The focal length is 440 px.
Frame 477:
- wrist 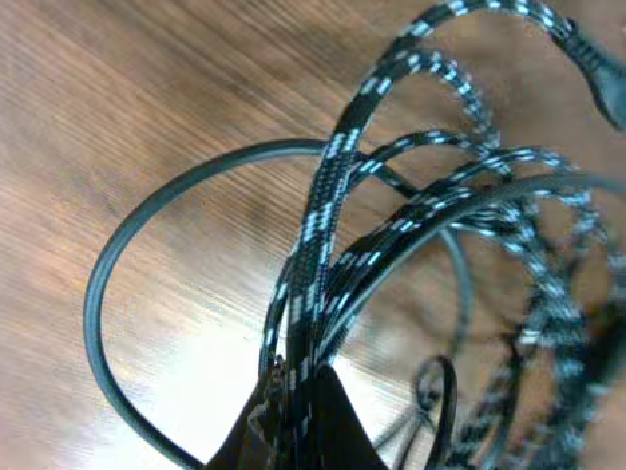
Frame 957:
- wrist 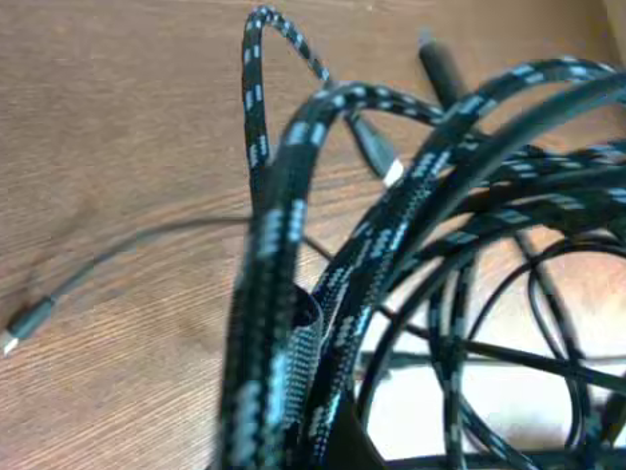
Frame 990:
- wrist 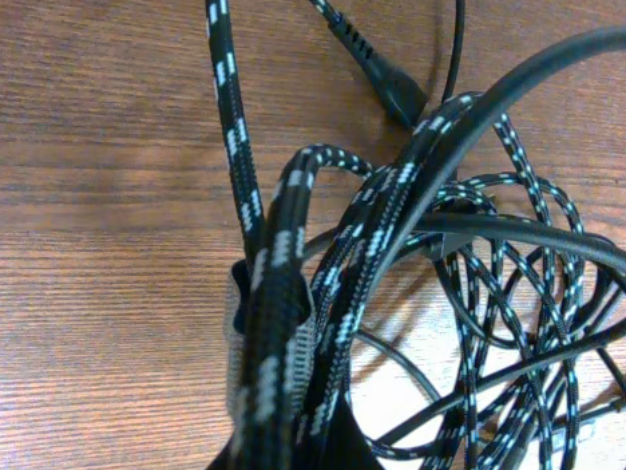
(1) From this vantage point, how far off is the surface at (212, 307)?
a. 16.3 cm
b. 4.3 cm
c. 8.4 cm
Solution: a
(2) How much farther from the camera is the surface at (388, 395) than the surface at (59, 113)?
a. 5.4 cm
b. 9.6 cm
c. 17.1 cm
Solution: a
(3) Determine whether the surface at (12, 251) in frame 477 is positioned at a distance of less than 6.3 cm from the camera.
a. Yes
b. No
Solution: b
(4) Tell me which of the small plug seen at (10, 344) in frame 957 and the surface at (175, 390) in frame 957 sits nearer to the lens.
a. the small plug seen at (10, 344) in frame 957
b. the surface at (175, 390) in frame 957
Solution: a
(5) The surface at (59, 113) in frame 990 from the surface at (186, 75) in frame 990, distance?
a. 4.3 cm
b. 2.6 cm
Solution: a
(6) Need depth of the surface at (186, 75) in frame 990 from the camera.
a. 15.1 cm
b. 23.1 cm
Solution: a
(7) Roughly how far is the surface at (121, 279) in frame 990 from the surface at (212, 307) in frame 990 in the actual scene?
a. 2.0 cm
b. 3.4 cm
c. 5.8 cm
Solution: b
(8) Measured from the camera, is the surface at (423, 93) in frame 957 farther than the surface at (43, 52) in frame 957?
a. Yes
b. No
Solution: a
